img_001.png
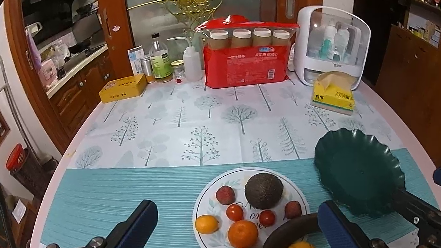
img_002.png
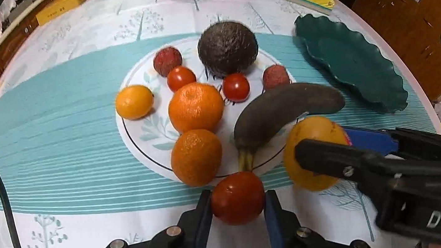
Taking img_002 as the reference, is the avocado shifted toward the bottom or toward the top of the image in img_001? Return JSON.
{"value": "toward the bottom"}
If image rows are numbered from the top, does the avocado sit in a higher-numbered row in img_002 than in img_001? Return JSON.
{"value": "no"}
